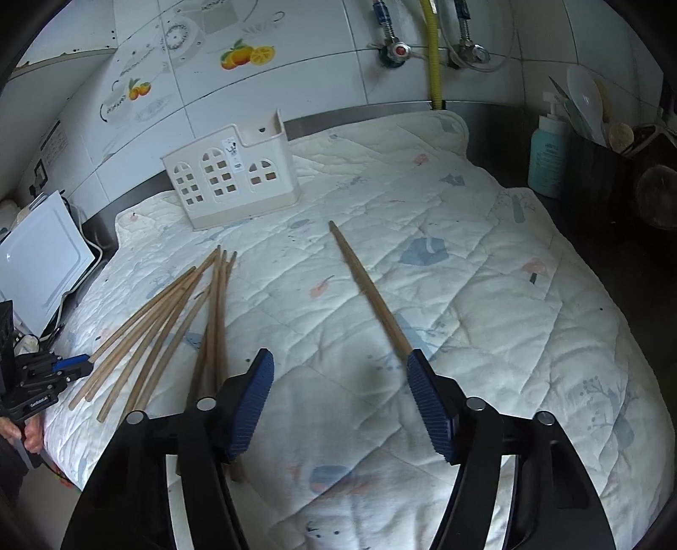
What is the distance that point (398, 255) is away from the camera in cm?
22.2

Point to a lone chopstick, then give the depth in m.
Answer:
(368, 292), 0.196 m

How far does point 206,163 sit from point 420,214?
0.956ft

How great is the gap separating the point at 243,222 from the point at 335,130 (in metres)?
0.211

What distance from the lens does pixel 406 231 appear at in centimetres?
24.7

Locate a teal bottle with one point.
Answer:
[546,161]

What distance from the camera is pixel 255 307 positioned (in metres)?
0.212

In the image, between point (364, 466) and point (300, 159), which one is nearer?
point (364, 466)

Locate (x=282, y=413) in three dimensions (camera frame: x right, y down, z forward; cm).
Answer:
(-3.2, 7.3, 13.8)

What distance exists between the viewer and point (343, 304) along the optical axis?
0.633 feet

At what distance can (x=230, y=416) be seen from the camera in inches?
2.69

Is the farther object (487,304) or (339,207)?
(339,207)

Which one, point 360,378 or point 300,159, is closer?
point 360,378

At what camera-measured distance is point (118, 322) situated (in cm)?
24.4

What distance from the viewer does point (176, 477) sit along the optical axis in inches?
4.25

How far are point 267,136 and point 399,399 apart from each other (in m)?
0.374

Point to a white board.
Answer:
(38, 262)

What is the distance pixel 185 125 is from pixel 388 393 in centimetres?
55.1

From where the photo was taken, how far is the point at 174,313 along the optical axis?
0.745 feet

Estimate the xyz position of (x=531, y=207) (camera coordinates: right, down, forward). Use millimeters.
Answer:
(216, -90, 221)
